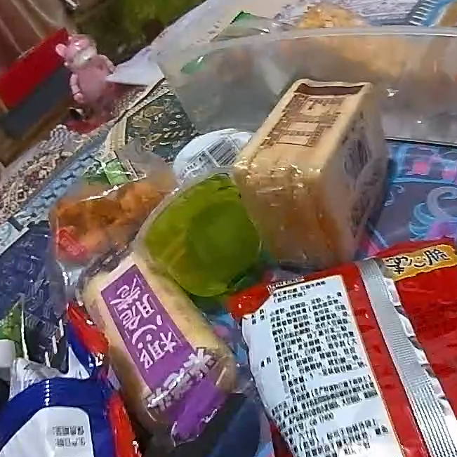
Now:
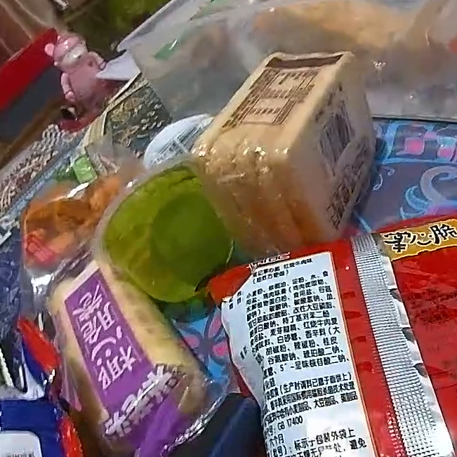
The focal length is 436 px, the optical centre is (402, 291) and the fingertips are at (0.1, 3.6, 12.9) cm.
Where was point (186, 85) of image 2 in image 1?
[208, 98]
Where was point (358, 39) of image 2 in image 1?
[373, 67]
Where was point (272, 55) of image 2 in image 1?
[299, 81]
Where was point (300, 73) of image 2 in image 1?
[327, 100]
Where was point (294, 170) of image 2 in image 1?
[324, 186]
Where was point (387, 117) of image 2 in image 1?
[399, 139]
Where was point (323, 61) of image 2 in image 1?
[347, 90]
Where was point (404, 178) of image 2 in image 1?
[413, 196]
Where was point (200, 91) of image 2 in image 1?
[222, 105]
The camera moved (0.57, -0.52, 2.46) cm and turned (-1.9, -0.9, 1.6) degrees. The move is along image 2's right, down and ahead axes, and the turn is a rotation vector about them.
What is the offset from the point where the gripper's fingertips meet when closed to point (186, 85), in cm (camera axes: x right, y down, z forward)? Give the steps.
Match in image 1: (208, 98)
Lens distortion: too large to triangulate
Depth by eye: about 21.2 cm
Right of the camera: about -12.7 cm
Down from the camera: about -12.1 cm
From the fingertips = (right, down, depth) - fingertips = (-12.7, -12.1, 21.2) - (0.1, 3.6, 12.9) = (-12.8, -15.7, 8.3) cm
If I closed now, would that point be between the fingertips? no
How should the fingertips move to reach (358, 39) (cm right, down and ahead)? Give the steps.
Match in image 1: (373, 67)
Lens distortion: too large to triangulate
Depth by eye: about 16.5 cm
Right of the camera: about -1.9 cm
Down from the camera: about -10.9 cm
From the fingertips = (right, down, depth) - fingertips = (-1.9, -10.9, 16.5) - (0.1, 3.6, 12.9) = (-2.0, -14.5, 3.6) cm
If I closed now, would that point be between the fingertips? no
